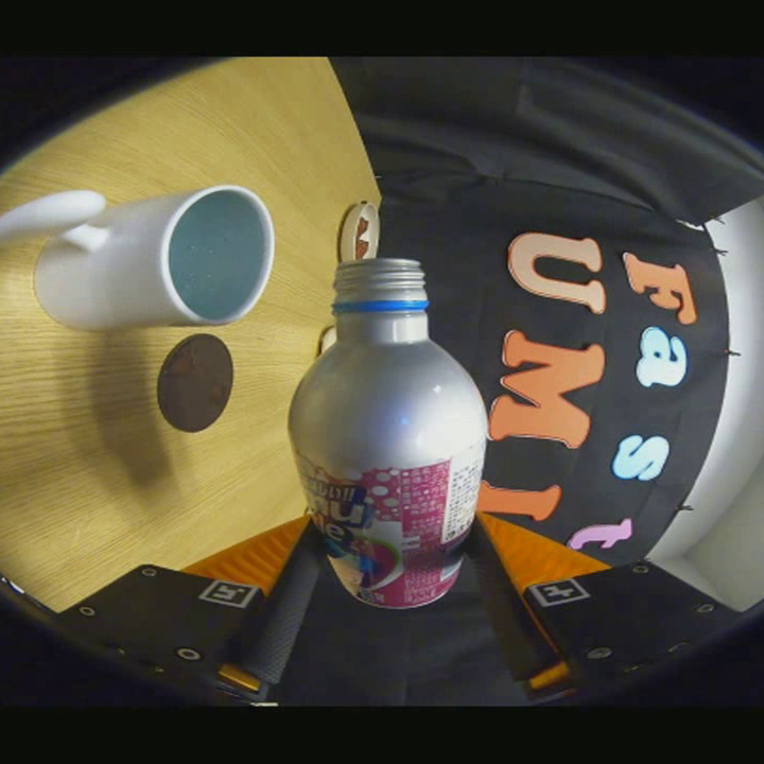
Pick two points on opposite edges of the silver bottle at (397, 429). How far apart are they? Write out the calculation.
True size ≈ 6.2 cm
Opposite edges: (294, 456), (483, 408)
Size in pixels = √((483 − 294)² + (456 − 408)²) = 195 px
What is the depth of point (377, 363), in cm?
9.7
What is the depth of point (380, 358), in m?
0.098
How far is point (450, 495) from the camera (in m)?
0.103
